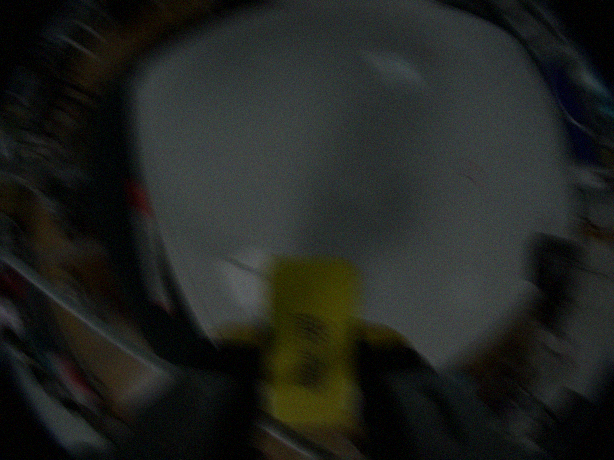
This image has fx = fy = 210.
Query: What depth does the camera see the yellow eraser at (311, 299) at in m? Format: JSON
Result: {"result_m": 0.096}
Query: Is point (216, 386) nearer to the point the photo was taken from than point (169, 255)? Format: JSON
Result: {"result": true}
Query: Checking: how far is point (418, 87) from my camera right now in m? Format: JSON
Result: {"result_m": 0.172}
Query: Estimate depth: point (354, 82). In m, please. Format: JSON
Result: {"result_m": 0.172}
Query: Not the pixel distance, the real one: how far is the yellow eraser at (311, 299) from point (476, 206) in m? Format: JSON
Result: {"result_m": 0.225}
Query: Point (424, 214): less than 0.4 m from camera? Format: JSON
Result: {"result": true}
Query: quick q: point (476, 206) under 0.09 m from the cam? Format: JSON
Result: {"result": false}
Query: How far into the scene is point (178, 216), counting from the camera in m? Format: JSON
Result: {"result_m": 0.184}
